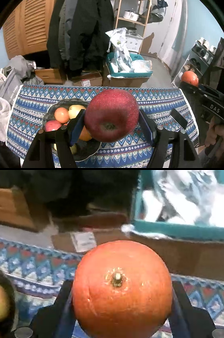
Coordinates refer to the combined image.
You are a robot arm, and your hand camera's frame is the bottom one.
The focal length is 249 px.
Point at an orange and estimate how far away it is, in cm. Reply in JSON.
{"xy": [123, 293], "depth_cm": 8.9}
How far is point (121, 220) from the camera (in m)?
0.853
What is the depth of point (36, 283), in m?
0.423
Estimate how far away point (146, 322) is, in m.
0.091
